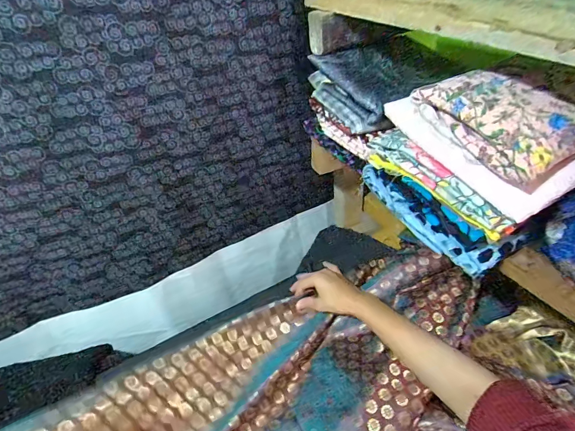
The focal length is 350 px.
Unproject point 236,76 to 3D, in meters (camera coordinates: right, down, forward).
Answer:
(-0.087, -0.237, 0.609)

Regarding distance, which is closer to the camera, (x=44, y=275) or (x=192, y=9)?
(x=192, y=9)

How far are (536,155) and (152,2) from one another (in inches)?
20.02

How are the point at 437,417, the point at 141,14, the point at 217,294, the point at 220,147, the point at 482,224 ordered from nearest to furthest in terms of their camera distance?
1. the point at 482,224
2. the point at 437,417
3. the point at 141,14
4. the point at 220,147
5. the point at 217,294

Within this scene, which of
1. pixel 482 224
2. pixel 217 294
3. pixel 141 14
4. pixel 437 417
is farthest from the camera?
pixel 217 294

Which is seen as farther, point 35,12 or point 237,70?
point 237,70

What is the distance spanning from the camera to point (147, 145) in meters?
0.579

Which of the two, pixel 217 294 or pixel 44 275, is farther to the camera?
pixel 217 294

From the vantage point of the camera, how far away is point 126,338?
0.763m

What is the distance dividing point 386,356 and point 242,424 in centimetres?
22.3

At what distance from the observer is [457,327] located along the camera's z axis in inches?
19.67

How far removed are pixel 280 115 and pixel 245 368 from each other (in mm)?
462

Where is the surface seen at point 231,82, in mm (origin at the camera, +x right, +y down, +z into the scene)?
(-96, -227, 609)

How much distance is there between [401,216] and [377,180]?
0.192ft

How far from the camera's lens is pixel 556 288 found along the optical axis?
36.2cm

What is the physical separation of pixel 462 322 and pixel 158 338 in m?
0.629

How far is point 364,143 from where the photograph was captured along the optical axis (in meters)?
0.515

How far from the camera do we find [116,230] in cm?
63.0

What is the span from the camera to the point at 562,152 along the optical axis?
1.121ft

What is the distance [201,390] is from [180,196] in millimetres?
340

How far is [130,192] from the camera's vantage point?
608 mm

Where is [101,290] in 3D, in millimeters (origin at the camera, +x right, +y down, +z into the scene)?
(-360, 146, 672)

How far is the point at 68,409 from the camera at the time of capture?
1.352ft
